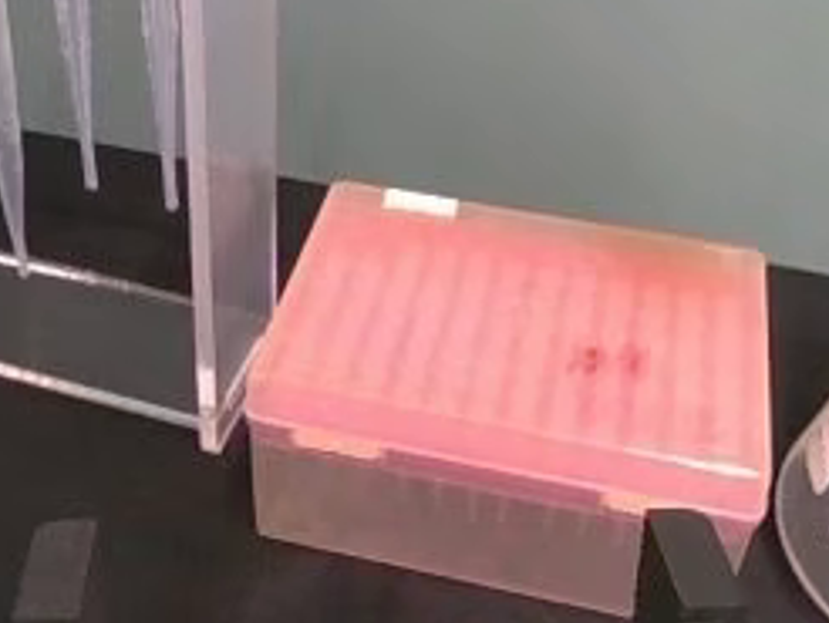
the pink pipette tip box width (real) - 11.6 centimetres
